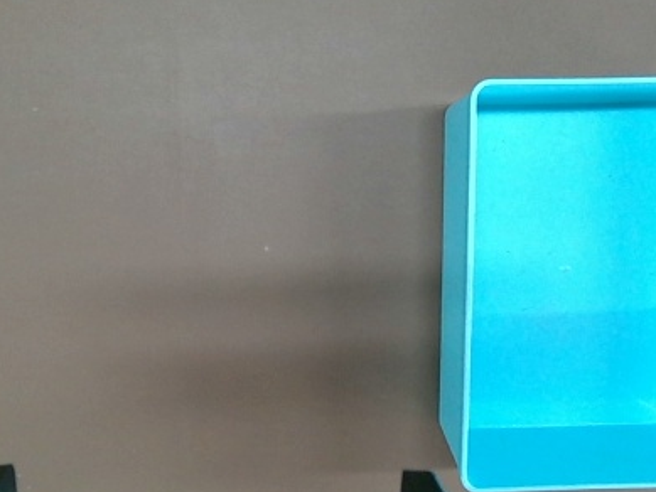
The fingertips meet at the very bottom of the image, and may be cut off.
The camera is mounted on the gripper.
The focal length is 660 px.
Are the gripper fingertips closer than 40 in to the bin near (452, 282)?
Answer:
Yep.
